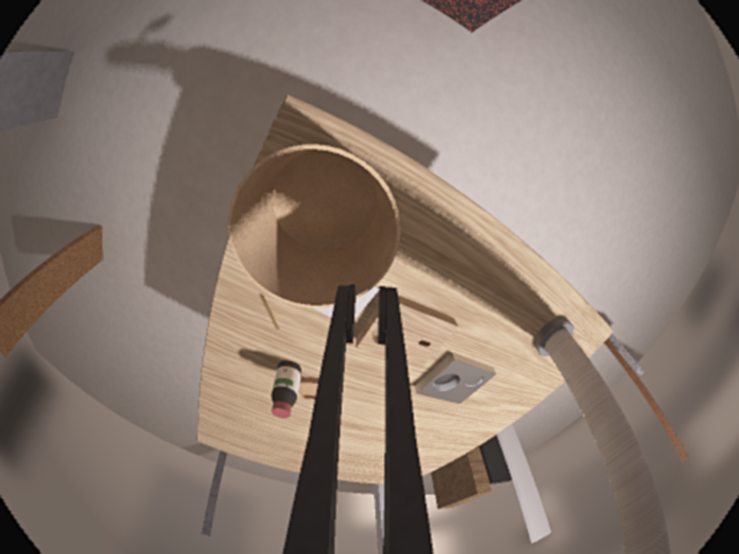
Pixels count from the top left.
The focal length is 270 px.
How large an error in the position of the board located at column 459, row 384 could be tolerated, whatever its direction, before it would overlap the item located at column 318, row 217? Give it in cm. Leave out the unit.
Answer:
25.4
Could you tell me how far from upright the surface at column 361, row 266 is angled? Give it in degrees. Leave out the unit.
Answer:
4
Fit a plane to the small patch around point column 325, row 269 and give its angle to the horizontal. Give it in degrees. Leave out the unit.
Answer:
86
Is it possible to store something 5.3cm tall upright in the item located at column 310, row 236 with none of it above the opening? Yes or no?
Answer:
Yes
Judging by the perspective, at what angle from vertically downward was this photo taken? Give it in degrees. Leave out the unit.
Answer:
31
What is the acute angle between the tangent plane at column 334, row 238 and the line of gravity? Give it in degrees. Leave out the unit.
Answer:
90
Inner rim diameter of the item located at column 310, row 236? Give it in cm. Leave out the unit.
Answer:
13.2
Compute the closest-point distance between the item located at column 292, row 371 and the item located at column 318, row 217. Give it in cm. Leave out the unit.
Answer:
20.5
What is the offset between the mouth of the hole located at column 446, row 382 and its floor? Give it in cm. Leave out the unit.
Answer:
1.6
